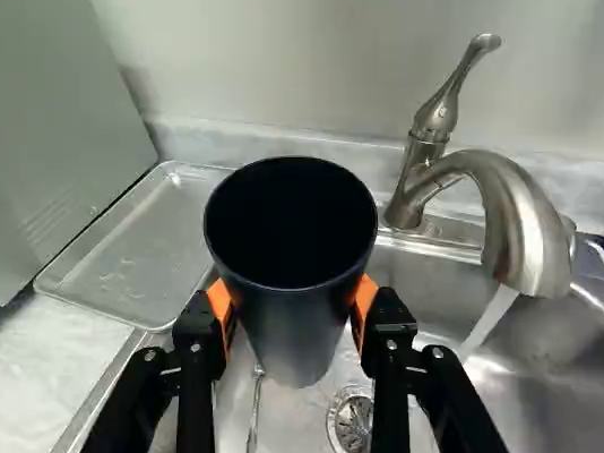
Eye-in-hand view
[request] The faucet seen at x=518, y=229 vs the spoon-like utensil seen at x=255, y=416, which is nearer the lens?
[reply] The faucet, by the look of it.
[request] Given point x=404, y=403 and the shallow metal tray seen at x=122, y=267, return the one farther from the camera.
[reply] That's the shallow metal tray seen at x=122, y=267.
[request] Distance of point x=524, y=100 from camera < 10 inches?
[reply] no
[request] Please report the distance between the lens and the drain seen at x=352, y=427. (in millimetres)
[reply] Looks like 437 millimetres.
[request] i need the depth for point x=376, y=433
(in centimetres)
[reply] It's about 9.0 centimetres away.
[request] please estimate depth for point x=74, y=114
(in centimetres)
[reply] Roughly 36.1 centimetres.
